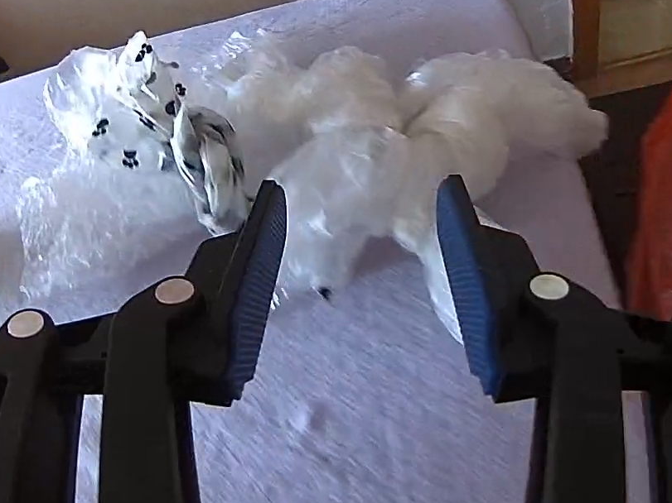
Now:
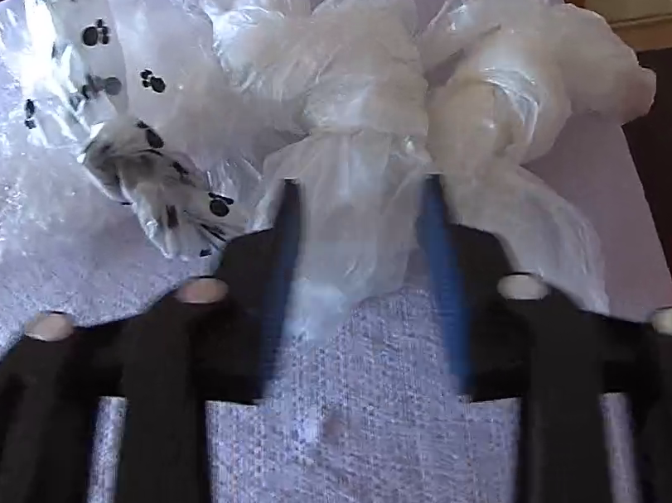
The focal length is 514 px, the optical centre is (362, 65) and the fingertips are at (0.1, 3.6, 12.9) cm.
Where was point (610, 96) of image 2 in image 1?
[555, 137]
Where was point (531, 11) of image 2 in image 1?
[476, 70]
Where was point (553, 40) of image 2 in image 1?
[498, 94]
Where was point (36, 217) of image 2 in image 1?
[80, 256]
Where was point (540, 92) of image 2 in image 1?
[480, 139]
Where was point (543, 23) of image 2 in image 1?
[487, 79]
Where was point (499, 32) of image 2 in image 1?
[449, 90]
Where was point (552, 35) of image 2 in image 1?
[497, 89]
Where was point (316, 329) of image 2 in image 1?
[307, 336]
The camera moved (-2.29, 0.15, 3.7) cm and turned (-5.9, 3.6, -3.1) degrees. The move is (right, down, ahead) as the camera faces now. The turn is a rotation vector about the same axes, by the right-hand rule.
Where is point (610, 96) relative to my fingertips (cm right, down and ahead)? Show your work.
Same point in image 1: (555, 137)
Lens distortion: too large to triangulate
Depth by eye: about 17.5 cm
Right of the camera: about 9.2 cm
Down from the camera: about 1.1 cm
Offset = (right, down, depth) - fingertips = (9.2, 1.1, 17.5) - (0.1, 3.6, 12.9) = (9.1, -2.5, 4.6) cm
Would the fingertips close on that exact spot? no
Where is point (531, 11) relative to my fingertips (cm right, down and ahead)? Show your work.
Same point in image 1: (476, 70)
Lens distortion: small
Without the rotation = (476, 70) rotated by (5.9, -3.6, 3.1) degrees = (444, 22)
Parallax in x = 444 - 531 = -87 px
Pixels from centre = 444 - 362 = 82 px
Depth = (focal length * move right - pixels from centre * move ahead) / parallax = (514 * (-2.29) - 82 * 3.7) / (-87) = (-1177.06 - 303.4) / (-87) = -1480.46 / (-87) = 17.0 cm
Right of the camera: about 5.8 cm
Down from the camera: about -1.9 cm
Offset = (right, down, depth) - fingertips = (5.8, -1.9, 17.0) - (0.1, 3.6, 12.9) = (5.7, -5.5, 4.1) cm
Would the fingertips close on that exact spot? no
